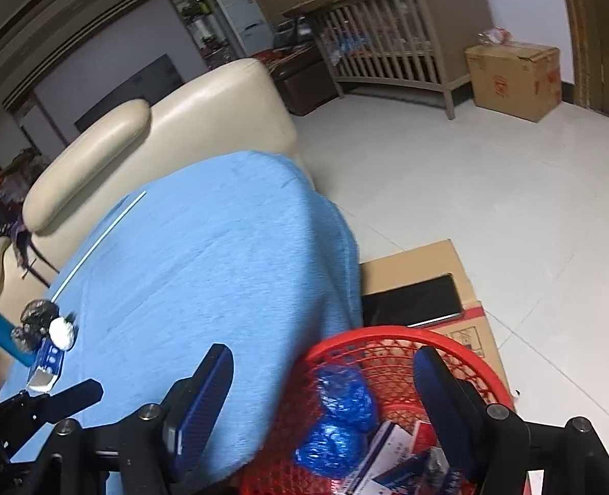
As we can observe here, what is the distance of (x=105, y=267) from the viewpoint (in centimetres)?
56.1

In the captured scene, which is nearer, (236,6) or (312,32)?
(312,32)

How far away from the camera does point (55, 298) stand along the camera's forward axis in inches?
24.42

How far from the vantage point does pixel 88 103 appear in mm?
3366

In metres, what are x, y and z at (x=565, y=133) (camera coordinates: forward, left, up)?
(1.135, -1.341, 0.618)

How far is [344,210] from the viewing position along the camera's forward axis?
139.7cm

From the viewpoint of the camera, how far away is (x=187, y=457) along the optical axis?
0.07 meters

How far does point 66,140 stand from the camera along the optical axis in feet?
11.19

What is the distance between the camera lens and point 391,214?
1.25m

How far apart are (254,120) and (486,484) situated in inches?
38.11

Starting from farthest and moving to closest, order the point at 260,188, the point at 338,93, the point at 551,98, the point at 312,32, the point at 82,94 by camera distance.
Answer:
the point at 82,94 > the point at 338,93 > the point at 312,32 > the point at 551,98 > the point at 260,188

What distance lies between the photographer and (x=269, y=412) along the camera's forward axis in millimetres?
227

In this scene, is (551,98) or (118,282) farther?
(551,98)

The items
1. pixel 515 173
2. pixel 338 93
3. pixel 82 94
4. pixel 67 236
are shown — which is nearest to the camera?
pixel 67 236

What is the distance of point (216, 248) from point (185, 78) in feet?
15.00

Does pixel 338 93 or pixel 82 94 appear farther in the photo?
pixel 82 94

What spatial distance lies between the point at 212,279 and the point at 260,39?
14.995ft

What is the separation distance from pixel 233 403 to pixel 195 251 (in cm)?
24.9

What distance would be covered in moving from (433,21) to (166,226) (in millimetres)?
1620

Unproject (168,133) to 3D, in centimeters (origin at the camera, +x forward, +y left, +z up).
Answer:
(79.9, 39.1, 32.8)

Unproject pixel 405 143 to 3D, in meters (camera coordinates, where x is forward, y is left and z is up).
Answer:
(1.603, -0.548, 0.576)

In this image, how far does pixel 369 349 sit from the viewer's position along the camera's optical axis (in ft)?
0.95

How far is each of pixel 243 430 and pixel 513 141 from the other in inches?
65.20
